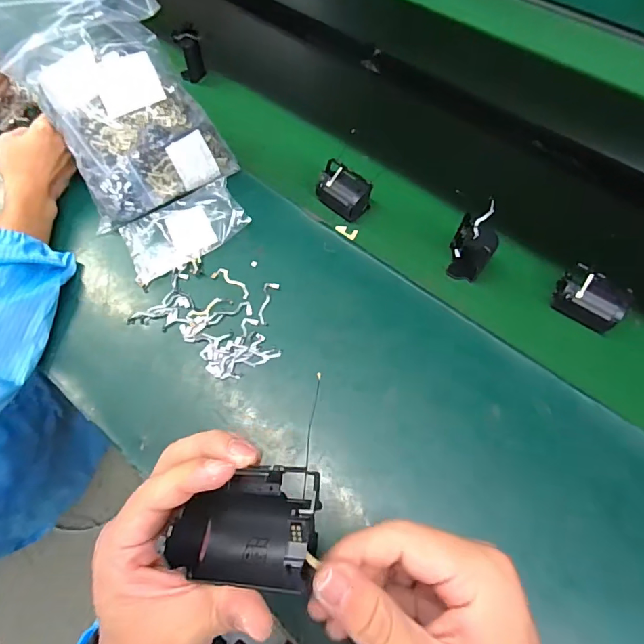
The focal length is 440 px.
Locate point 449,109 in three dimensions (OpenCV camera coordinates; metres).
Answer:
(0.190, -0.316, 0.633)

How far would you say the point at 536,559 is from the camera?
0.40 metres

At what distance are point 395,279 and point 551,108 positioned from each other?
441 millimetres

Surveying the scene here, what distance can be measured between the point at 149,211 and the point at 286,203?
0.17 metres

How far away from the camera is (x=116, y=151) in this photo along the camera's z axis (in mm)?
501

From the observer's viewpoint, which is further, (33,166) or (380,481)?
(33,166)

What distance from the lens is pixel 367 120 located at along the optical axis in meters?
0.68

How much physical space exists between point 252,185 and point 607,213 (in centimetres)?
48.4

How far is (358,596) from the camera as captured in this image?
0.661ft

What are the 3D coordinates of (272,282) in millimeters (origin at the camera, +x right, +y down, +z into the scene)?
(-58, -48, 520)

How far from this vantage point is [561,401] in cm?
44.1

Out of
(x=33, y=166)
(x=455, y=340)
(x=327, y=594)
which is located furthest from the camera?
(x=33, y=166)

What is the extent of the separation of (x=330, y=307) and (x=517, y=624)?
0.36 meters

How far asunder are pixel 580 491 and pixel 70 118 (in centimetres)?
65.0

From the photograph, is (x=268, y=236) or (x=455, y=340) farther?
(x=268, y=236)

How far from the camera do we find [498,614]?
0.638ft

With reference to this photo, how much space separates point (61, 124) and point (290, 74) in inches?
14.53

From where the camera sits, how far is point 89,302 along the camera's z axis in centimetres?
52.1

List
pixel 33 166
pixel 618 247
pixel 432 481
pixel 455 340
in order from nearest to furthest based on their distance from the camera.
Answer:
pixel 432 481, pixel 455 340, pixel 33 166, pixel 618 247

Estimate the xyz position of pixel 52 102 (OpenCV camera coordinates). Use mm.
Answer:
(-306, -251, 493)

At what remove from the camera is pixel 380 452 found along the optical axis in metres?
0.45

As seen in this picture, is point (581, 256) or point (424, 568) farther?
point (581, 256)

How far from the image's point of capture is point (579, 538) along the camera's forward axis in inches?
15.89
